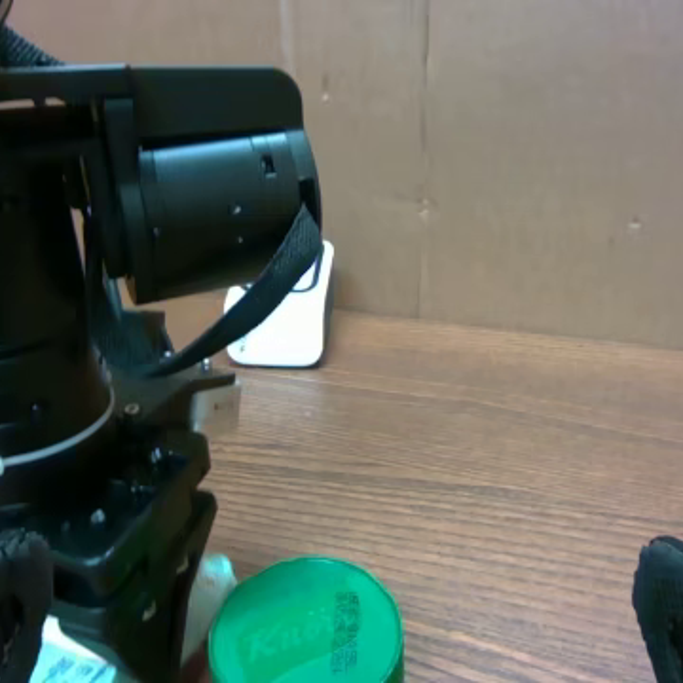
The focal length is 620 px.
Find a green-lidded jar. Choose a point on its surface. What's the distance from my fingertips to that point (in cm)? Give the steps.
Where the fingertips would meet: pixel (342, 564), depth ≈ 9.5 cm
Green-lidded jar: pixel (308, 628), depth ≈ 20.6 cm
Ahead = object depth - fingertip depth = 20.6 - 9.5 = 11.1 cm
Right of the fingertips ≈ -1.2 cm
Down from the fingertips ≈ 6.3 cm
Total distance = √(ahead² + right² + down²) = √(11.1² + (-1.2)² + 6.3²) = 12.8 cm
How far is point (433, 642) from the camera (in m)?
0.29
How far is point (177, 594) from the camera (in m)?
0.23
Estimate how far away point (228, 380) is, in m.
0.27
